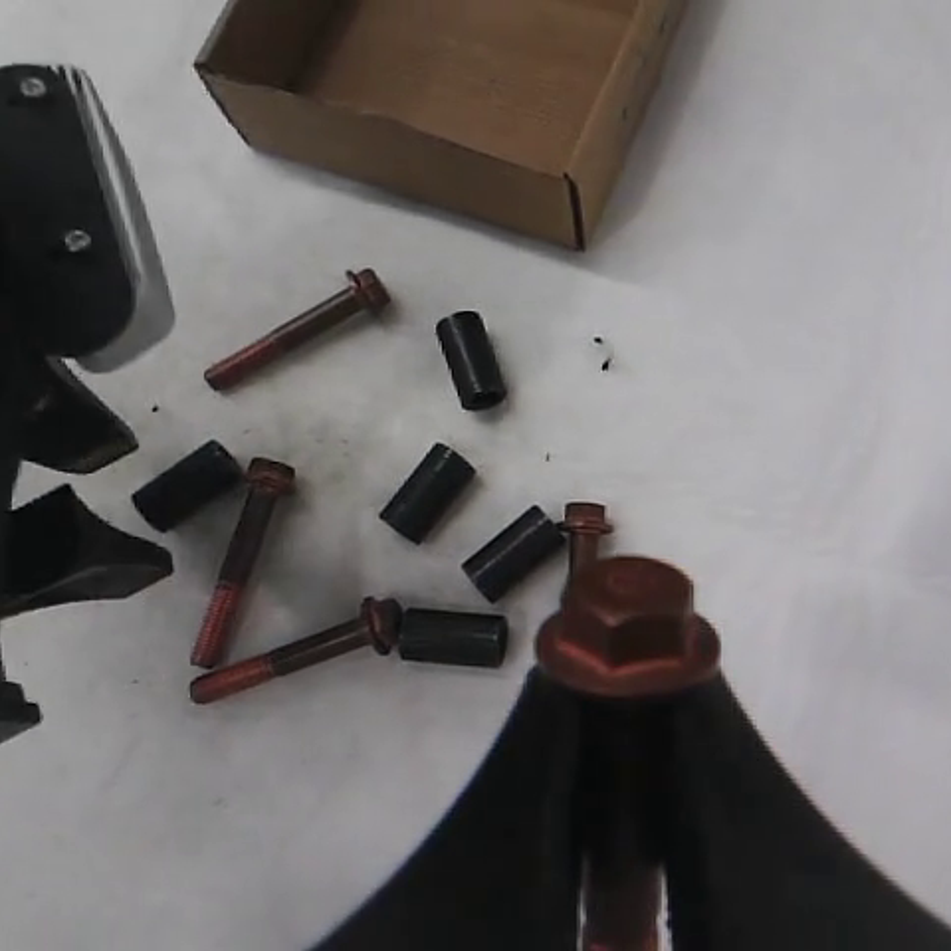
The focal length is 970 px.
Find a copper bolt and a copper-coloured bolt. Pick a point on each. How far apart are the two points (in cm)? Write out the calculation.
Copper bolt: pixel (373, 629), depth: about 33.1 cm
Copper-coloured bolt: pixel (585, 524), depth: about 34.4 cm
Gap across the image: about 7.9 cm
Depth gap = 34.4 - 33.1 = 1.3 cm
Straight-line distance = sqrt(gap across the image^2 + depth gap^2) = sqrt(7.9^2 + 1.3^2) = 8.0 cm
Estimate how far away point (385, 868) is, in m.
0.320
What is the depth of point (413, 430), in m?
0.365
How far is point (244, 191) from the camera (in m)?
0.399
